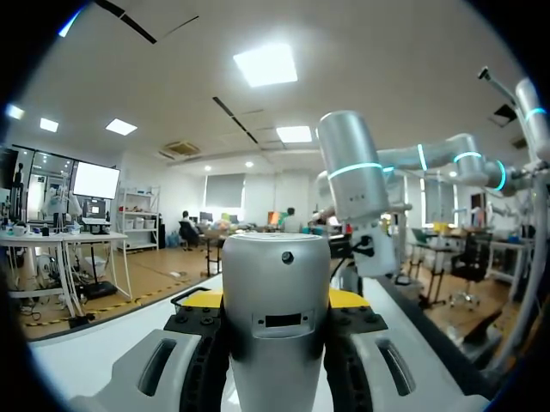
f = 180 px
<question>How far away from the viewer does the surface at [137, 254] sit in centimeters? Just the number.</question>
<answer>313</answer>
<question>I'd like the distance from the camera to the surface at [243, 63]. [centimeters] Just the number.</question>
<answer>140</answer>
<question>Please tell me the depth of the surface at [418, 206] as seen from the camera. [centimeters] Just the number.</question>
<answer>402</answer>
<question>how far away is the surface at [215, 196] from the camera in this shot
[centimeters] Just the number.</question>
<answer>528</answer>
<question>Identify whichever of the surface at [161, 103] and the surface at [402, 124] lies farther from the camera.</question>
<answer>surface at [402, 124]</answer>
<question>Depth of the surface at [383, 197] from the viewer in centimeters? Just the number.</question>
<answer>25</answer>
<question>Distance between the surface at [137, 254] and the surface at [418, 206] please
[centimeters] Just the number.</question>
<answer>722</answer>
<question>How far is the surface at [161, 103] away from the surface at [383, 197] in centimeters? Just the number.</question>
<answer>304</answer>
